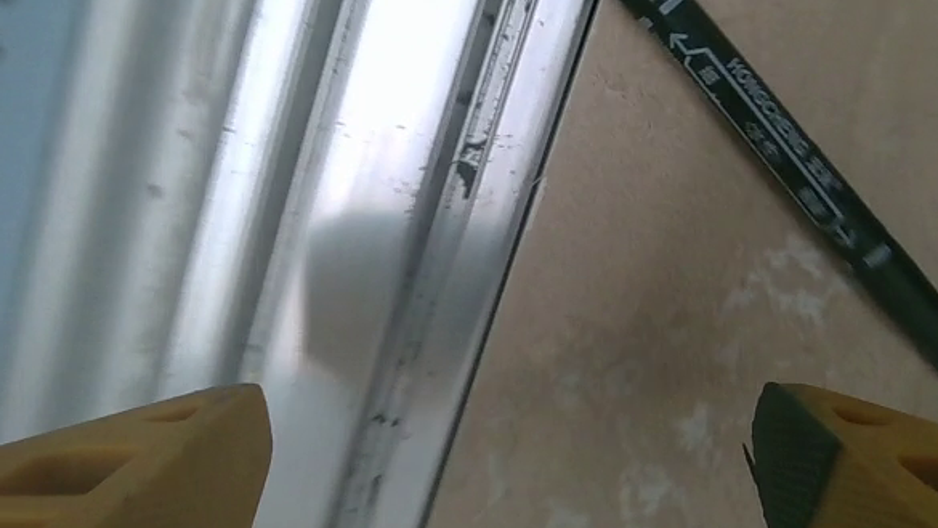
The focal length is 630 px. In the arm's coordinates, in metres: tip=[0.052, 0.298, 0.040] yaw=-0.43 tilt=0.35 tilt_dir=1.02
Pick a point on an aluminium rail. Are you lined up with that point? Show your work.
Aluminium rail: pixel (401, 124)
Where the gripper would land: (508, 343)
Error right in the image ≈ -0.020 m
Error up in the image ≈ 0.043 m
Image right, in the arm's axes = (cos(yaw), sin(yaw)) = (cos(-0.43), sin(-0.43)) = (0.909, -0.417)
Image up, in the arm's axes = (-sin(yaw), cos(yaw)) = (0.417, 0.909)
Move = error right × image right + error up × image up = -0.020 × (0.909, -0.417) + 0.043 × (0.417, 0.909) = (0.000, 0.047) m
Target = tip + move = (0.052, 0.298) + (0.000, 0.047) = (0.052, 0.345) m
Distance to move = √(0.000² + 0.047²) = 0.047 m
Lined up (within 0.02 m)? 0.047 ≥ 0.02, so no
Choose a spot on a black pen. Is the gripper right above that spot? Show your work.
Black pen: pixel (730, 79)
Where the gripper would land: (508, 343)
Error right in the image ≈ 0.038 m
Error up in the image ≈ 0.051 m
Image right, in the arm's axes = (cos(yaw), sin(yaw)) = (cos(-0.43), sin(-0.43)) = (0.909, -0.417)
Image up, in the arm's axes = (-sin(yaw), cos(yaw)) = (0.417, 0.909)
Move = error right × image right + error up × image up = 0.038 × (0.909, -0.417) + 0.051 × (0.417, 0.909) = (0.056, 0.031) m
Target = tip + move = (0.052, 0.298) + (0.056, 0.031) = (0.108, 0.329) m
Distance to move = √(0.056² + 0.031²) = 0.064 m
Lined up (within 0.02 m)? 0.064 ≥ 0.02, so no
